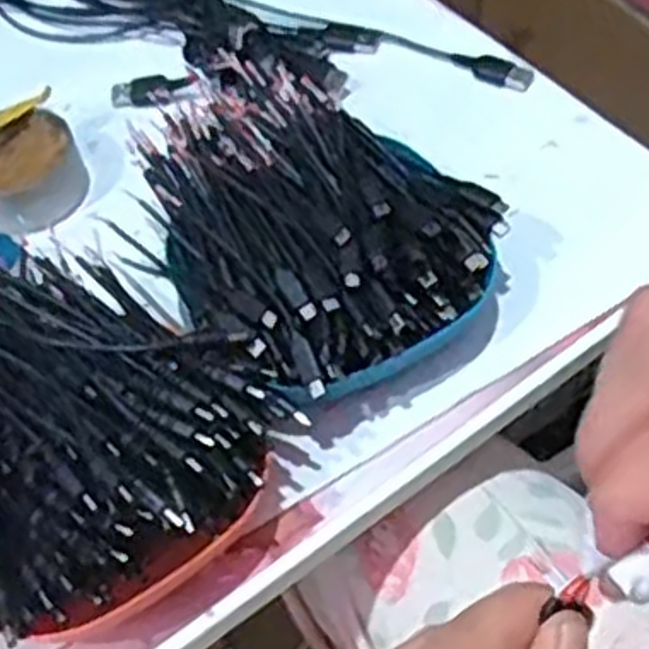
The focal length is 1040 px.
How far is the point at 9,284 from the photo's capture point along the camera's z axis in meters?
0.458

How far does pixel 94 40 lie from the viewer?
654 mm

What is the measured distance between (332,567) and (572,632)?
10.79 inches

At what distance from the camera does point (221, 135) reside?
515 millimetres

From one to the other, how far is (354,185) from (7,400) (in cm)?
18.1

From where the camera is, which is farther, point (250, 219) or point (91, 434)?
point (250, 219)

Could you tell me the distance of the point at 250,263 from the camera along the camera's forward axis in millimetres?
466

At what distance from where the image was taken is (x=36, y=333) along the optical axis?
1.434 feet

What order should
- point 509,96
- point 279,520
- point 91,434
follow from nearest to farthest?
point 91,434 < point 279,520 < point 509,96

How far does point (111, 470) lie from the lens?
14.74 inches

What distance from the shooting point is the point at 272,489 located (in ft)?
1.456

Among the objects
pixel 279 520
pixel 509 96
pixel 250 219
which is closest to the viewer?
pixel 279 520

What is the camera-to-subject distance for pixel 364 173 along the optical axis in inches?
19.33

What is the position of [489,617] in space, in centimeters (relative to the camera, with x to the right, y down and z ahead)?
(3.6, 6.4, 22.1)

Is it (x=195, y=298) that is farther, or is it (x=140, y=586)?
(x=195, y=298)

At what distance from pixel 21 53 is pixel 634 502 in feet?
1.783

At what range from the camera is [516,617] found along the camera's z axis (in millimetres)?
223

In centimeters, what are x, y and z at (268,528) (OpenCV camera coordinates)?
(-2.4, 8.7, 43.6)

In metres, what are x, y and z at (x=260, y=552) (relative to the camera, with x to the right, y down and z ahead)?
(-0.027, 0.096, 0.431)

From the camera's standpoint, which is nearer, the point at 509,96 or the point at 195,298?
the point at 195,298

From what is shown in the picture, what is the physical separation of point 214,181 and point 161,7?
0.207 m

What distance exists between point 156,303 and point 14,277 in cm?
8.0

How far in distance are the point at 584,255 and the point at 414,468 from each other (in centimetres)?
13.7
